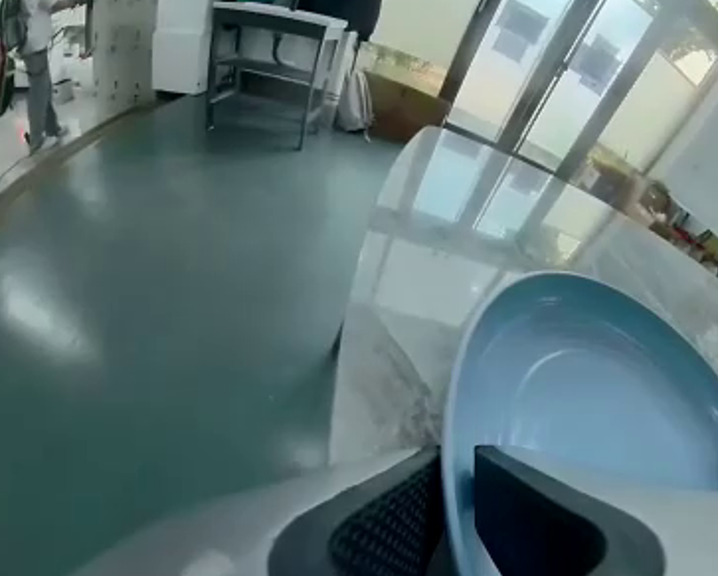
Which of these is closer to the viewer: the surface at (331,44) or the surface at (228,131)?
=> The surface at (331,44)
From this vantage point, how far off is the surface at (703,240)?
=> 6.0 feet
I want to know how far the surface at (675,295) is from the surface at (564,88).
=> 9.9 feet
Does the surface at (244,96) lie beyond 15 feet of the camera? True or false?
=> False
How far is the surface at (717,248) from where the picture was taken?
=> 5.9 feet
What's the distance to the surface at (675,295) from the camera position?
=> 0.9 feet
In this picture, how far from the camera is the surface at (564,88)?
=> 6.9 feet
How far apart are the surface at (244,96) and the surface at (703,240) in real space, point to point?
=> 14.8 feet
